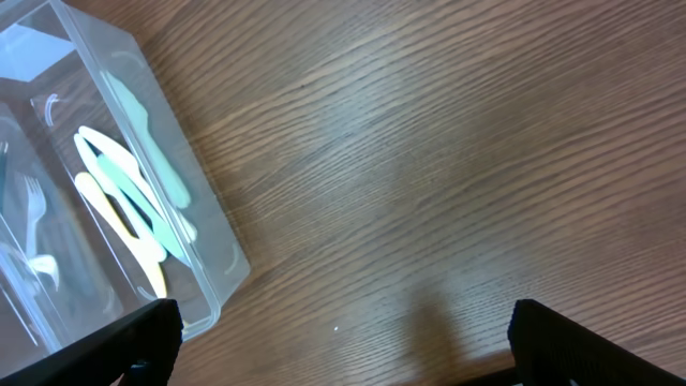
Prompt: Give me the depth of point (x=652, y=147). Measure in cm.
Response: Somewhere near 30.4 cm.

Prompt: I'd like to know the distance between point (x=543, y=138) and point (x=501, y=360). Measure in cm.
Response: Around 22.3 cm, point to point.

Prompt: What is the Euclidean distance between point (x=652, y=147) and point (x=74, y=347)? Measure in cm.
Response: The distance is about 41.0 cm.

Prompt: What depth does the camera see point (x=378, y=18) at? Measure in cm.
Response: Estimated at 32.4 cm.

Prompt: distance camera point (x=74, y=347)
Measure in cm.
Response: Maybe 6.7 cm.

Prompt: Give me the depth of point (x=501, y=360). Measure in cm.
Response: The depth is 34.8 cm.

